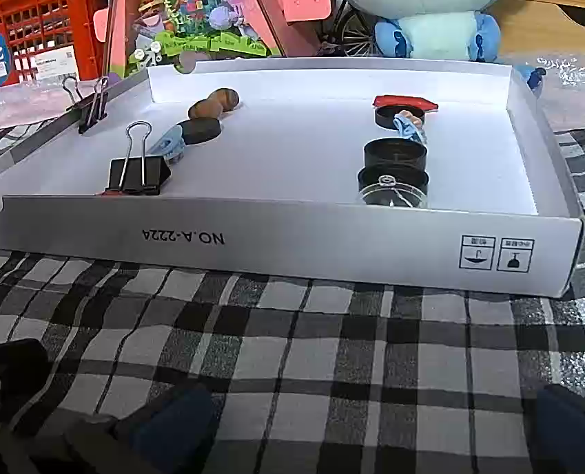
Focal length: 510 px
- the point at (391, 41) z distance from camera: 14.2 inches.
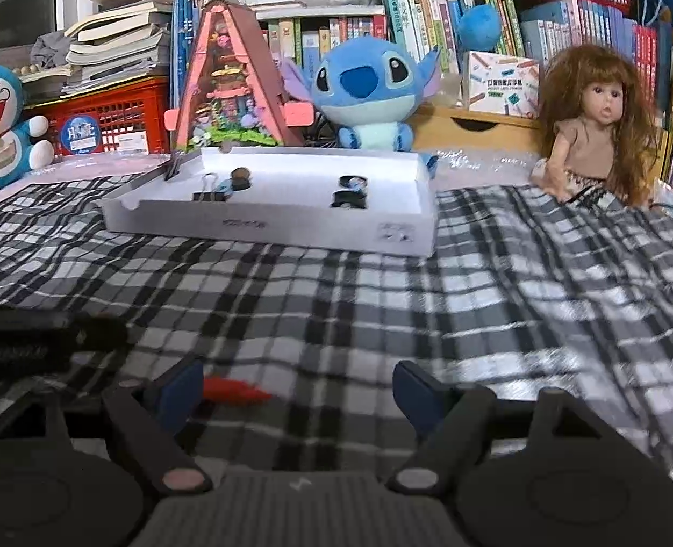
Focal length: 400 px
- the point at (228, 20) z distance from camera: 16.4 inches.
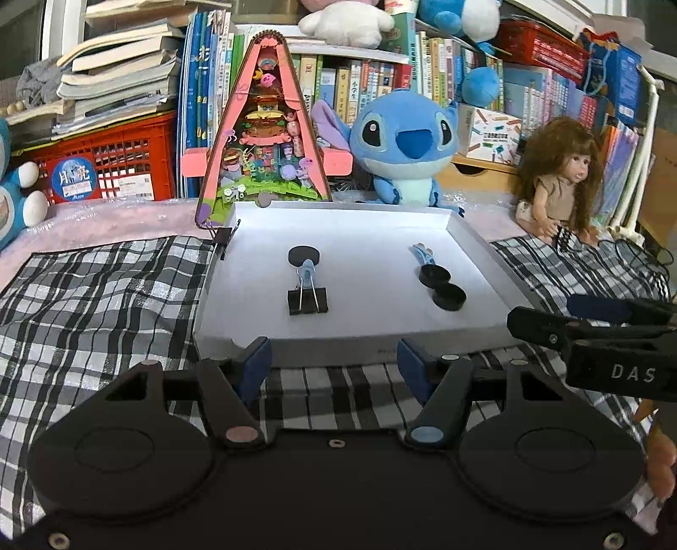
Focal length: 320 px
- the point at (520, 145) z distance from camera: 19.7 inches.
